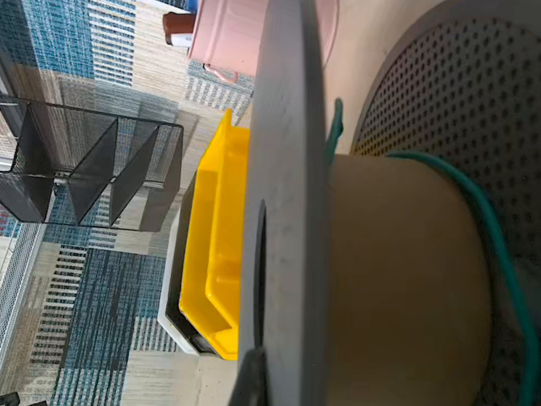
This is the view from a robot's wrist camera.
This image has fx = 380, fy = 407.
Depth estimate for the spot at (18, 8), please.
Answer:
about 49.2 centimetres
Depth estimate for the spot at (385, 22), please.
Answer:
about 24.2 centimetres
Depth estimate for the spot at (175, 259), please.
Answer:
about 49.5 centimetres
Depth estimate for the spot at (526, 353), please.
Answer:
about 11.8 centimetres
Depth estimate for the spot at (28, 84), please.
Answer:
about 65.0 centimetres
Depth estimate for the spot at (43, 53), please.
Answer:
about 57.5 centimetres
